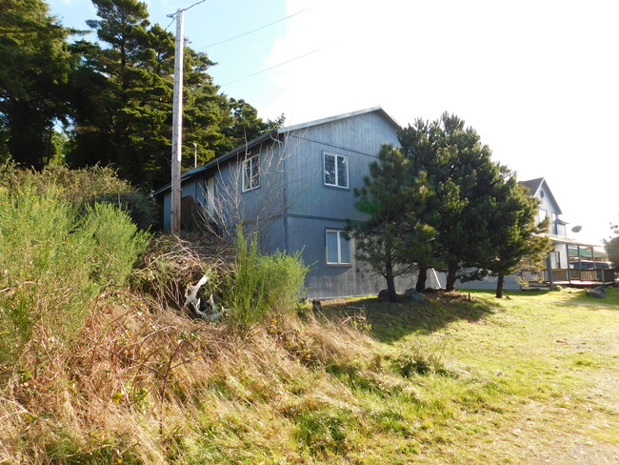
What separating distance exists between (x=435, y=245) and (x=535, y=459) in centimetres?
832

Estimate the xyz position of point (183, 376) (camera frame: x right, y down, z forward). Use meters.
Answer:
(-1.35, 1.55, 4.25)

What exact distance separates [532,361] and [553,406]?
251cm

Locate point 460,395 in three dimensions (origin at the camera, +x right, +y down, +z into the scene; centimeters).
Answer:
(193, 208, 506)

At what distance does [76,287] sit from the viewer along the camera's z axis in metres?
3.76

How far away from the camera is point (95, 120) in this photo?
25141 mm

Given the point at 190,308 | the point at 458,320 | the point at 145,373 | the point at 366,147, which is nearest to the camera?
the point at 145,373

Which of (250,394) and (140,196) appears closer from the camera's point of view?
(250,394)

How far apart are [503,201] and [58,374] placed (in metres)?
13.3

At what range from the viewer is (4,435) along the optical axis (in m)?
2.79

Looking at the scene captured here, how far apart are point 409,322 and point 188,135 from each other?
2035 centimetres

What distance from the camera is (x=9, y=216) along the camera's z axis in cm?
367

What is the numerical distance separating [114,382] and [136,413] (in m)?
0.42

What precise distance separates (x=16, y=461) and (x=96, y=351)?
4.21 ft

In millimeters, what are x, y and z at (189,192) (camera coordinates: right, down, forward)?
(-5942, -1965, 19703)

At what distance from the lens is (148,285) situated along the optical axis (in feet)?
22.5

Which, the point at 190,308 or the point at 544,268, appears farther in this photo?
the point at 544,268

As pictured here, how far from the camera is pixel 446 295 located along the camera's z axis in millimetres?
13773

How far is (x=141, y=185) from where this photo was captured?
2386 centimetres

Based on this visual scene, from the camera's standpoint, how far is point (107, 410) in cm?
336

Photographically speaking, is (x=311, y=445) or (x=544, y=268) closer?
(x=311, y=445)

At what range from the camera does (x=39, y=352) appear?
339 centimetres

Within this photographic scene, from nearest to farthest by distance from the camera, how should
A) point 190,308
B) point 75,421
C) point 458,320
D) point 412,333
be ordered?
point 75,421
point 190,308
point 412,333
point 458,320
